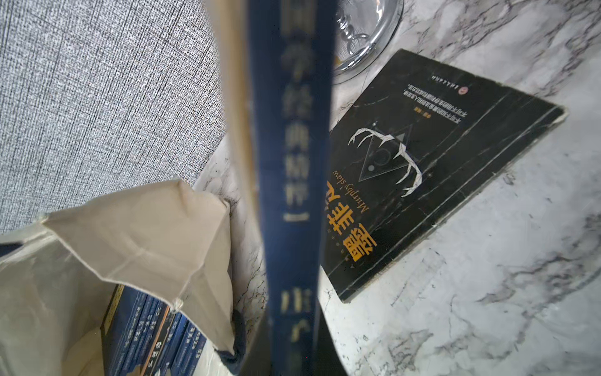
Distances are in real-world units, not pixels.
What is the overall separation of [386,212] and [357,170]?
2.07 inches

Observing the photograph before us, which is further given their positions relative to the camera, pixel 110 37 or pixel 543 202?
pixel 110 37

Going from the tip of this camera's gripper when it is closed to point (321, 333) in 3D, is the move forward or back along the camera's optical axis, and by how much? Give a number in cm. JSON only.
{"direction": "back", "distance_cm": 2.7}

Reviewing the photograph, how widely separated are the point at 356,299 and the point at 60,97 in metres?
0.640

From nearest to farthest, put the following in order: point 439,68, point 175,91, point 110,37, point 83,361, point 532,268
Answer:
1. point 532,268
2. point 439,68
3. point 83,361
4. point 110,37
5. point 175,91

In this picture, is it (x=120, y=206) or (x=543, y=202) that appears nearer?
(x=543, y=202)

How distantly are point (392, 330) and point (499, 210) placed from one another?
121 mm

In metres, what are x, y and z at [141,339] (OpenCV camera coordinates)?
(-0.228, 0.216, 0.314)

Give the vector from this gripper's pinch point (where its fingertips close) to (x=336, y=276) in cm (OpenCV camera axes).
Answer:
(4.1, 3.5, 11.4)

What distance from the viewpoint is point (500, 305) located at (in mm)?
140

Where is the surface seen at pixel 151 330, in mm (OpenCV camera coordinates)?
(-215, 206, 317)

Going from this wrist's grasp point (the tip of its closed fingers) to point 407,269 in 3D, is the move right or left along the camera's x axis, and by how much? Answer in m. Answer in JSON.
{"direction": "right", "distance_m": 0.098}

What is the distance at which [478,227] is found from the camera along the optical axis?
15.8cm

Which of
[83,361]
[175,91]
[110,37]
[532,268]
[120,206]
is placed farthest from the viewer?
[175,91]

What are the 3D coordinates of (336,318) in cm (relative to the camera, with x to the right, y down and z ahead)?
(4.4, 12.9, 21.7)

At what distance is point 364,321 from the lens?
0.196 m

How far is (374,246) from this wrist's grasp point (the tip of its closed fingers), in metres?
0.123

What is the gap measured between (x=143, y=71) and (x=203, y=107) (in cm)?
13.2

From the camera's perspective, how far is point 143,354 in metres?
0.317

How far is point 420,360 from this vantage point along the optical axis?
16.1cm

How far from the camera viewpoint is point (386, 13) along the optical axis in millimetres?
258

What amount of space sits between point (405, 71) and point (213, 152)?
52.4 centimetres

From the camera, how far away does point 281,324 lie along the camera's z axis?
0.054m

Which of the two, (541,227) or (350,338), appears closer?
(541,227)

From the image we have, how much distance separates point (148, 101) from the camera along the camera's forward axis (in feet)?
1.596

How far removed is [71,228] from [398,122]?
325 millimetres

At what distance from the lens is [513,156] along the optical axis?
150 mm
